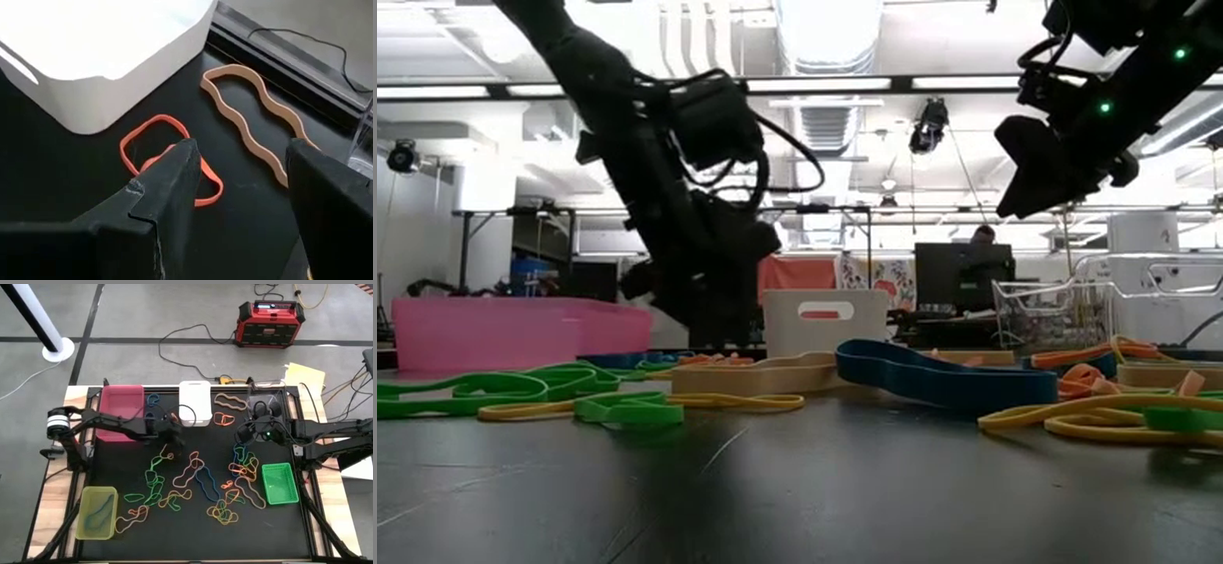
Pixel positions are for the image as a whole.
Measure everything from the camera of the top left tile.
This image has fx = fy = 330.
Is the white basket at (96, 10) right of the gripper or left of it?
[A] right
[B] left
[B]
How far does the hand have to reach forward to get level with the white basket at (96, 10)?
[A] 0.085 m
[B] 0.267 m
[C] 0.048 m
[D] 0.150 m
[B]
